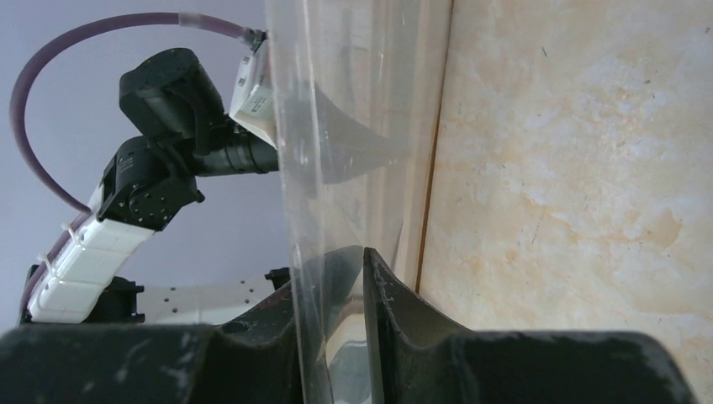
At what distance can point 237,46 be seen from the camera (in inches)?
28.44

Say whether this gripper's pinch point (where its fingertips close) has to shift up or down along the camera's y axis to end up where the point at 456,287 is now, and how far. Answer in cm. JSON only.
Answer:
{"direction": "down", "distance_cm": 6.3}

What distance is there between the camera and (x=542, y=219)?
0.839 feet

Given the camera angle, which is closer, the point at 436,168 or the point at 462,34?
the point at 462,34

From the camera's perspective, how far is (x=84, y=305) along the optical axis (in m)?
0.408

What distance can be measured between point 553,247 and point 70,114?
2.640 ft

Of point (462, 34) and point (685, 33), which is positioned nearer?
point (685, 33)

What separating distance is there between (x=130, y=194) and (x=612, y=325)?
0.389 m

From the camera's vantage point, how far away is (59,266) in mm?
373

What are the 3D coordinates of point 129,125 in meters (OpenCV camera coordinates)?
(-0.444, -0.154, 0.705)

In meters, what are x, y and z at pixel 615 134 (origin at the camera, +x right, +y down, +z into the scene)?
(0.144, -0.039, 0.201)

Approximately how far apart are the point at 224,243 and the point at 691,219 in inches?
33.93

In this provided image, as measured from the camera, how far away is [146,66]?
0.947 feet

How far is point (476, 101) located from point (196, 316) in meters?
0.464

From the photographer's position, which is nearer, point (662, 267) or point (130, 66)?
point (662, 267)

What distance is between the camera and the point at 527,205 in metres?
0.266

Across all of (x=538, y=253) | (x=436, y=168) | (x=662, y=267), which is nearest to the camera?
(x=662, y=267)

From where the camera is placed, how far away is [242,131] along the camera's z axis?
322 millimetres

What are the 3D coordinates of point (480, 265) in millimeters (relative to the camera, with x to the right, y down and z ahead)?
(111, 55, 327)

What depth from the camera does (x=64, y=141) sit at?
0.673 m

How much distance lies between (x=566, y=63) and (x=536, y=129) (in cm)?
4.5

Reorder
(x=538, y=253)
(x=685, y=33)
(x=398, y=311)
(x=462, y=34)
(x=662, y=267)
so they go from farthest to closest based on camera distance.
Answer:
(x=462, y=34), (x=538, y=253), (x=662, y=267), (x=685, y=33), (x=398, y=311)

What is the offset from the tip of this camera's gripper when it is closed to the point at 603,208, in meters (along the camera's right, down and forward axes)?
(0.151, -0.018, 0.065)

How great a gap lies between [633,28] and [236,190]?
787 mm

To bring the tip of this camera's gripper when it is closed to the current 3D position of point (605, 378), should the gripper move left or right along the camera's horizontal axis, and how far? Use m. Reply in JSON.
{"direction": "right", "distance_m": 0.025}

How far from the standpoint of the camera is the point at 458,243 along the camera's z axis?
0.351 meters

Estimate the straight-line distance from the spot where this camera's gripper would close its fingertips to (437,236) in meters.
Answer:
0.251
